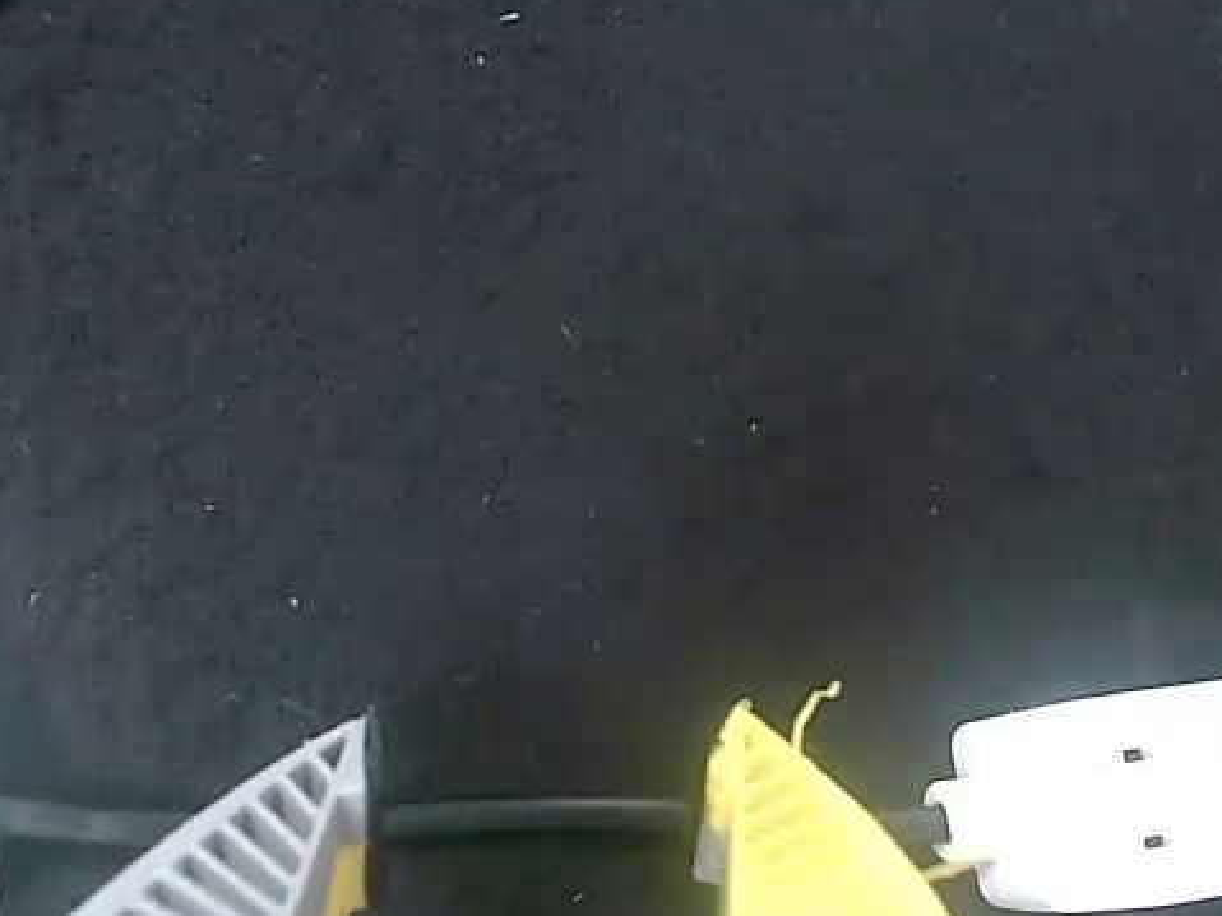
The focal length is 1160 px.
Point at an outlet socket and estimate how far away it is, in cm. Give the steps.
Pixel: (1146, 787)
Opposite edges: (1112, 695), (1147, 909)
Apparent size = sqrt((1147 - 1112)^2 + (909 - 695)^2) = 217 px
Physical size ≈ 3.0 cm
Depth = focal length * physical size / apparent size = 1160 * 3.0 / 217 = 16.0 cm
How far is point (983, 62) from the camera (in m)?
0.230
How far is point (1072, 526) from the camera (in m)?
0.199
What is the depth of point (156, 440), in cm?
17.9
